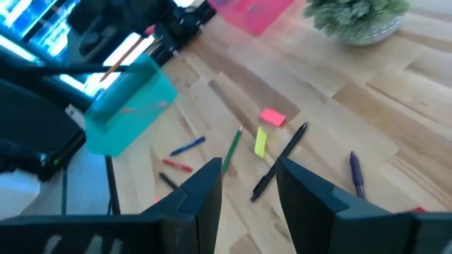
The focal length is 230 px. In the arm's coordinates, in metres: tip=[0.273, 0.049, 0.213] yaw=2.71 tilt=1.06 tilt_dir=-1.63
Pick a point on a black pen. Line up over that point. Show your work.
Black pen: at (265, 179)
Spot straight below the gripper: (343, 233)
Offset right in the picture ≈ -0.087 m
Offset up in the picture ≈ 0.081 m
Picture right, in the arm's axes = (cos(yaw), sin(yaw)) = (cos(2.71), sin(2.71)) = (-0.908, 0.418)
Picture up, in the arm's axes = (-sin(yaw), cos(yaw)) = (-0.418, -0.908)
Move = offset right × picture right + offset up × picture up = -0.087 × (-0.908, 0.418) + 0.081 × (-0.418, -0.908) = (0.045, -0.110) m
Goal = tip + move = (0.273, 0.049) + (0.045, -0.110) = (0.318, -0.061) m
Length of the move = √(0.045² + (-0.110)²) = 0.119 m
Lined up to begin with (within 0.02 m)? 0.119 ≥ 0.02, so no
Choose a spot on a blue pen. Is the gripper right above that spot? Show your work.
Blue pen: at (201, 140)
Spot straight below the gripper: (343, 233)
Offset right in the picture ≈ -0.211 m
Offset up in the picture ≈ 0.186 m
Picture right, in the arm's axes = (cos(yaw), sin(yaw)) = (cos(2.71), sin(2.71)) = (-0.908, 0.418)
Picture up, in the arm's axes = (-sin(yaw), cos(yaw)) = (-0.418, -0.908)
Move = offset right × picture right + offset up × picture up = -0.211 × (-0.908, 0.418) + 0.186 × (-0.418, -0.908) = (0.114, -0.257) m
Goal = tip + move = (0.273, 0.049) + (0.114, -0.257) = (0.387, -0.208) m
Length of the move = √(0.114² + (-0.257)²) = 0.281 m
Lined up (within 0.02 m)? 0.281 ≥ 0.02, so no
